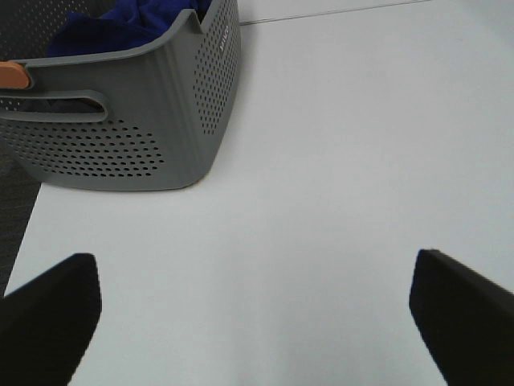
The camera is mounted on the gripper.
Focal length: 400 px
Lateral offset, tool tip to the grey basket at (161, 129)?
8.7cm left
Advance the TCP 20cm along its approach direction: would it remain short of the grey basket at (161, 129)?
Yes
